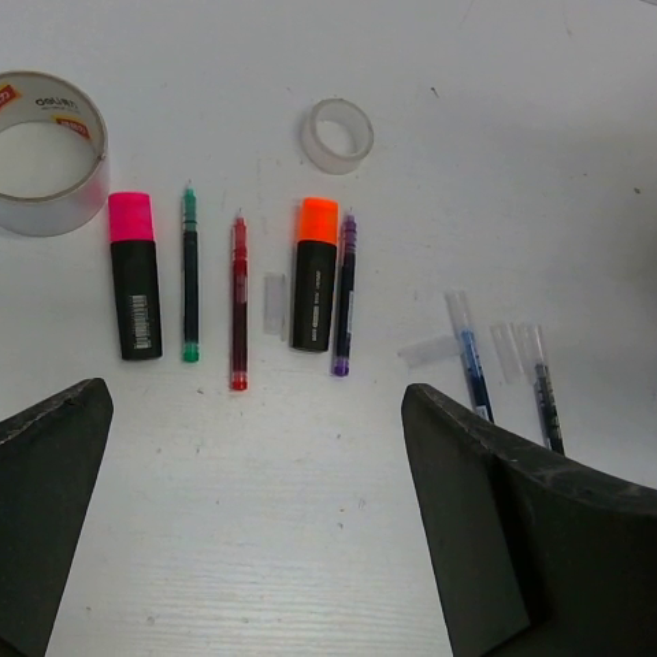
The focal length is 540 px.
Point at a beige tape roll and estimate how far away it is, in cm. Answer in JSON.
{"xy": [2, 101], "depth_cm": 31.7}
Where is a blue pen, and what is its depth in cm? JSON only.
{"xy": [457, 307], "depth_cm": 39.5}
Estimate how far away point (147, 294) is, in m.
0.325
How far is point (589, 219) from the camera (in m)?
0.447
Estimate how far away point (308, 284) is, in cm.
35.4
